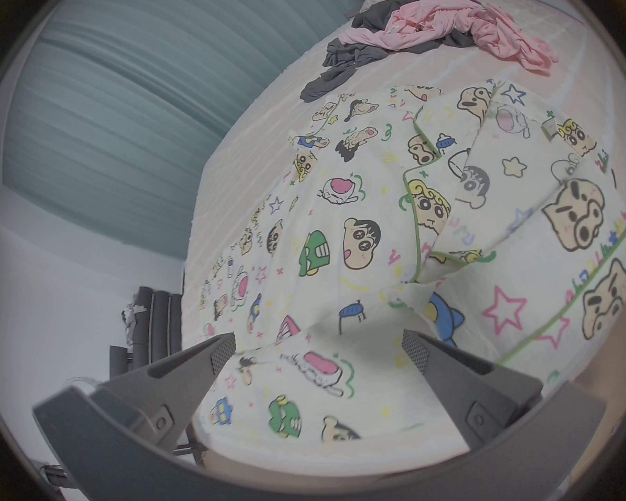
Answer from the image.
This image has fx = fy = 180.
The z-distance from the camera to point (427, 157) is 13.6 centimeters.
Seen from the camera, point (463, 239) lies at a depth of 10.5 centimeters.
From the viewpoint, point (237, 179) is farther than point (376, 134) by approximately 26.2 centimeters.
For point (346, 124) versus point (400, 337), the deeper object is point (346, 124).
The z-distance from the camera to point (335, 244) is 17.4 centimeters.
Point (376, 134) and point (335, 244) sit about 14.5 centimeters from each other.
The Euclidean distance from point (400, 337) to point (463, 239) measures 8.4 centimeters.
